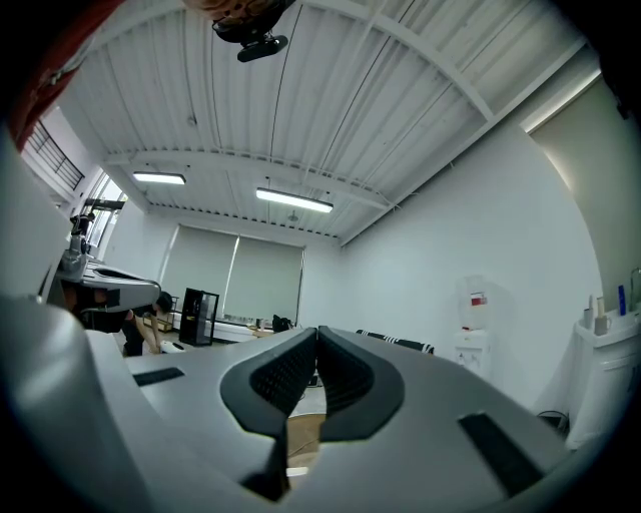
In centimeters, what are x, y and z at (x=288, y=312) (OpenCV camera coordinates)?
(-66.9, 124.1, 313.3)

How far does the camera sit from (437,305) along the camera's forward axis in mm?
1330

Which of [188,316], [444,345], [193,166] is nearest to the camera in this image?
[444,345]

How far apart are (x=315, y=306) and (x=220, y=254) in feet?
7.933

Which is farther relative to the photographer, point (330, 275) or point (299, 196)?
point (330, 275)

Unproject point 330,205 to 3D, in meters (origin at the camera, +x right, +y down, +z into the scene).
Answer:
(0.142, -0.683, 2.043)

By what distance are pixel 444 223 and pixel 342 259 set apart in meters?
2.433

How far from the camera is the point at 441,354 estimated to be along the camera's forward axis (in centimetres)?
112.4

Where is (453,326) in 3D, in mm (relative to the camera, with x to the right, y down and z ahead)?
(1294, 691, 1106)

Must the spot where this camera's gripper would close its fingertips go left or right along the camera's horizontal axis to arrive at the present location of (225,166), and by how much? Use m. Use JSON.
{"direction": "left", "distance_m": 1.291}

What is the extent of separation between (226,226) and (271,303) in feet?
6.624

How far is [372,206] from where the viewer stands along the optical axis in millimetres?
2510

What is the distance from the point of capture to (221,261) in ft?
9.912

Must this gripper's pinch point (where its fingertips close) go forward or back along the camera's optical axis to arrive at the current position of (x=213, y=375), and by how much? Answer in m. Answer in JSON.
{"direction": "back", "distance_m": 0.060}

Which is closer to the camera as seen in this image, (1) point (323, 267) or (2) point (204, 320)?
(2) point (204, 320)

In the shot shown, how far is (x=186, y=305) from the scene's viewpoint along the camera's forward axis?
215.2 centimetres

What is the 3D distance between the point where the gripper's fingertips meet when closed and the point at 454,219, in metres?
1.905

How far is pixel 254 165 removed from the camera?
1.803 metres

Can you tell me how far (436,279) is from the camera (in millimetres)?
1409

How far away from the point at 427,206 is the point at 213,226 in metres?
4.067

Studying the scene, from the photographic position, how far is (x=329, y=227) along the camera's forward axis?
3318 millimetres

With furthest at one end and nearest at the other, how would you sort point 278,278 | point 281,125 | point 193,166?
point 278,278 → point 193,166 → point 281,125

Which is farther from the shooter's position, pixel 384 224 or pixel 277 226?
pixel 277 226

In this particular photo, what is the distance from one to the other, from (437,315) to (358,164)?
202.4cm

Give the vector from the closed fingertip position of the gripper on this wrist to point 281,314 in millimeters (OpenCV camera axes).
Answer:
(-807, 1221, 2976)

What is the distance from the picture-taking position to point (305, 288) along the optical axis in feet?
10.799

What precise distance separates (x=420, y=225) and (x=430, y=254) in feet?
1.382
